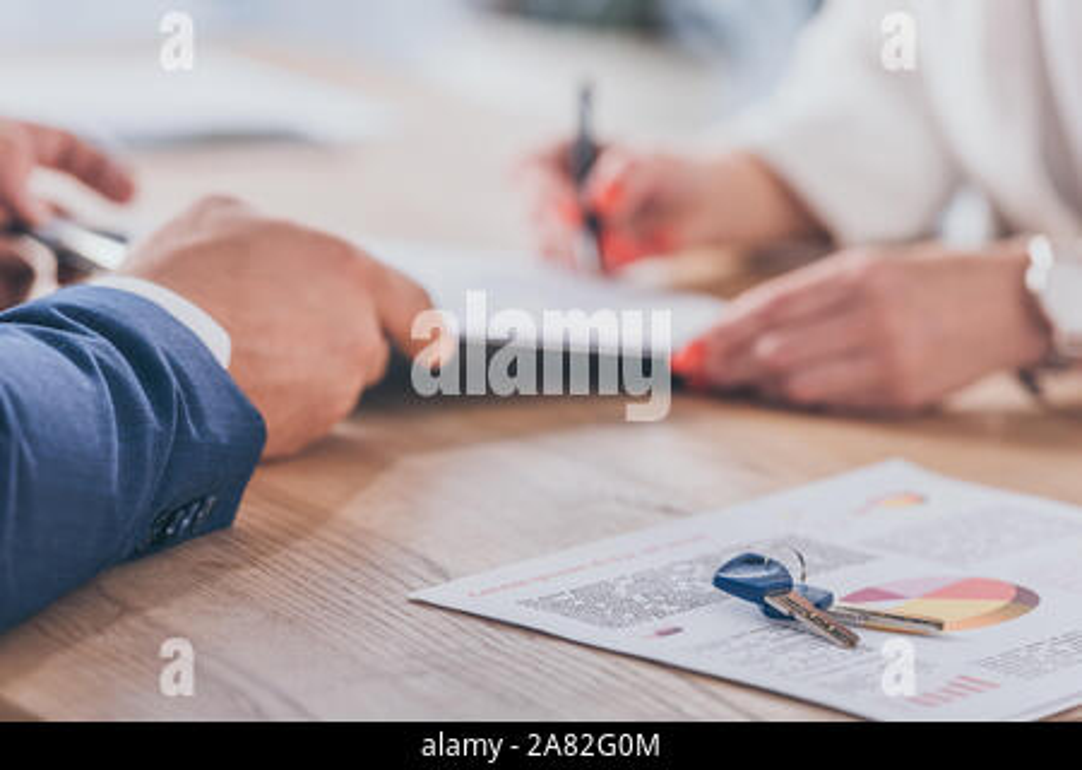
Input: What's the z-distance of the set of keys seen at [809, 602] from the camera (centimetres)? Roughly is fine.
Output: 93 centimetres
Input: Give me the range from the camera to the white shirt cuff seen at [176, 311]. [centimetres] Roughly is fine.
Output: 104 centimetres
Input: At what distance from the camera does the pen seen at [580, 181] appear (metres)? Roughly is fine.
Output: 1.51 metres
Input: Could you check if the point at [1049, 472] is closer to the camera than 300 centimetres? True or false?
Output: true
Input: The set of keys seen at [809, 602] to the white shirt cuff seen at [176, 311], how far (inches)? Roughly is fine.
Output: 13 inches
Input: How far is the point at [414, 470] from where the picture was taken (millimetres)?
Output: 1099 millimetres
